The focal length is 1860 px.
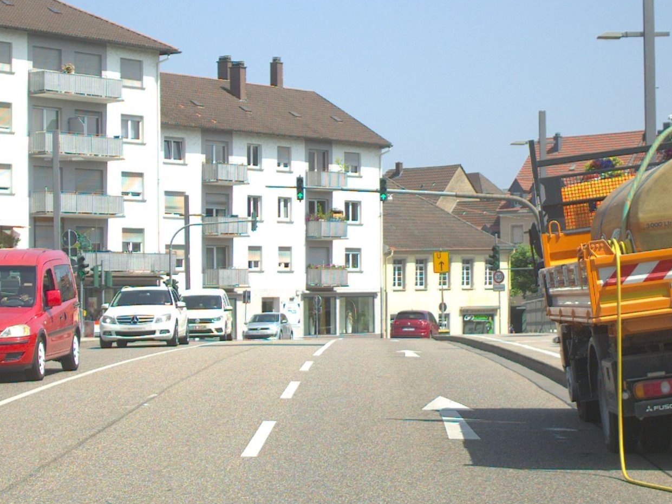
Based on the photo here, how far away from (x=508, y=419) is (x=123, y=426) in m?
3.66

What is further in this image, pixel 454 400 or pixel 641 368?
pixel 454 400

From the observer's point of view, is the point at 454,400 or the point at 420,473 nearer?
the point at 420,473

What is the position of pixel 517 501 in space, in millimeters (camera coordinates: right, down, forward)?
(1111, 1517, 11392)

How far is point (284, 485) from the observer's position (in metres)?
12.1

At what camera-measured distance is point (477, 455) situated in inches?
553

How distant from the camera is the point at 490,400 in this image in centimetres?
1981

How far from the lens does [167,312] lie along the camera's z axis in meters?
42.6

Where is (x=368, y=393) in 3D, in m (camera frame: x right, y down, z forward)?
(0.36, 1.57, 20.81)

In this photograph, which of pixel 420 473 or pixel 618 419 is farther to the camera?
pixel 618 419

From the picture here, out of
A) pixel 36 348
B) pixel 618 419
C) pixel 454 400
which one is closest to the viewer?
pixel 618 419

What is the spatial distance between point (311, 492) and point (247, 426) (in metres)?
4.48

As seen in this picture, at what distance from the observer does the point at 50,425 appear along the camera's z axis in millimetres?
16441

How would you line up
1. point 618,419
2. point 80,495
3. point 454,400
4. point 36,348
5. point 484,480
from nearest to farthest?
1. point 80,495
2. point 484,480
3. point 618,419
4. point 454,400
5. point 36,348

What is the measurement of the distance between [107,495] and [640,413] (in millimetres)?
3903

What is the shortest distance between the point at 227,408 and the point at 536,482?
618 centimetres

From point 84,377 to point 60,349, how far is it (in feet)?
1.85

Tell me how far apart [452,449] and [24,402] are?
6398mm

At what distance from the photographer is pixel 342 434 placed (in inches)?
623

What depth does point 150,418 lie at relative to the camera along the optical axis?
56.1 feet

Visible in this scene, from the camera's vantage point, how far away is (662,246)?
43.3 ft

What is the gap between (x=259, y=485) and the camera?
12.1 metres

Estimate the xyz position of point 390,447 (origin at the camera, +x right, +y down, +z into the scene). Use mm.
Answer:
(426, 1530, 14613)
